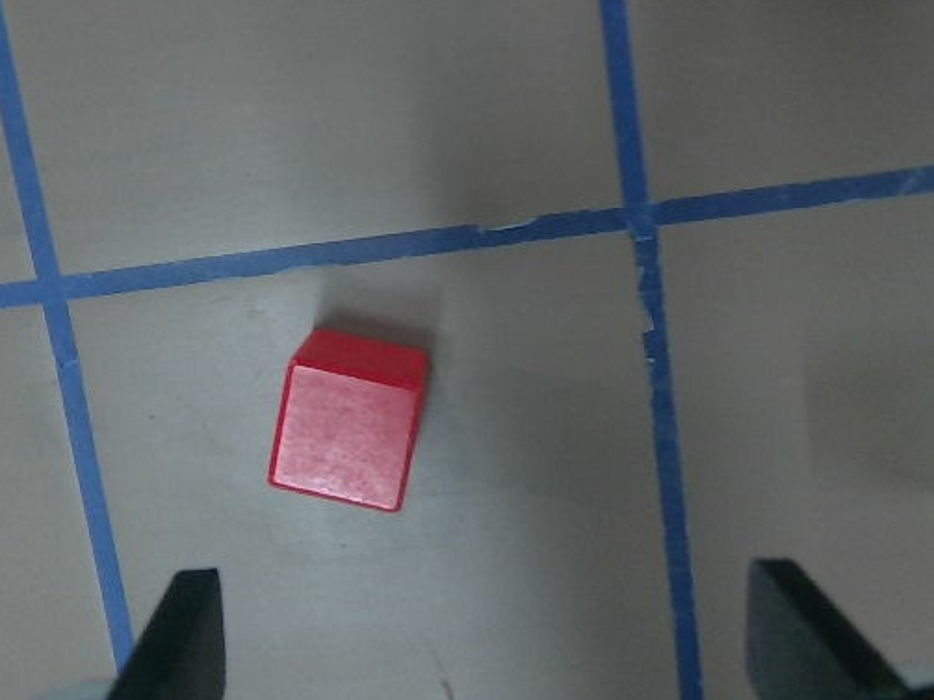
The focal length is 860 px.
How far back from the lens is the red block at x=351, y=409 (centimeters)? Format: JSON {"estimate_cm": 29.0}
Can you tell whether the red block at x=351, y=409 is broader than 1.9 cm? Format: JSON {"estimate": true}
